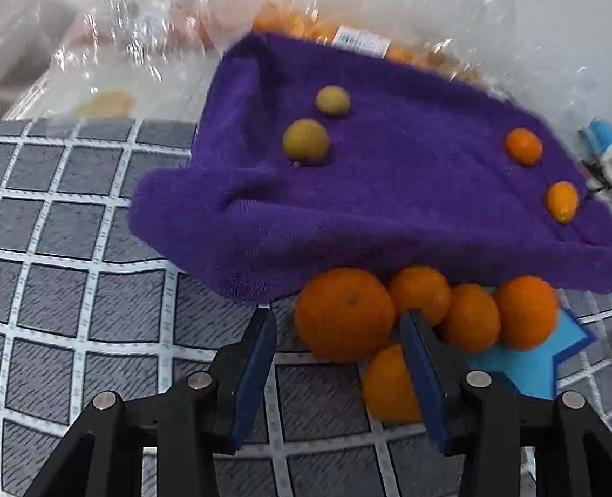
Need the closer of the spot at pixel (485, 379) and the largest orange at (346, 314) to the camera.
It's the spot at pixel (485, 379).
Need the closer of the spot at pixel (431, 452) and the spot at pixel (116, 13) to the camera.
It's the spot at pixel (431, 452).
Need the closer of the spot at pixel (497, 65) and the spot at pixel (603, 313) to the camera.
It's the spot at pixel (603, 313).
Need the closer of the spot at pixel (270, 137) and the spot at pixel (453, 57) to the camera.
It's the spot at pixel (270, 137).
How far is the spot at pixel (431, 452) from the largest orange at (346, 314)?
About 75 millimeters, straight-line.
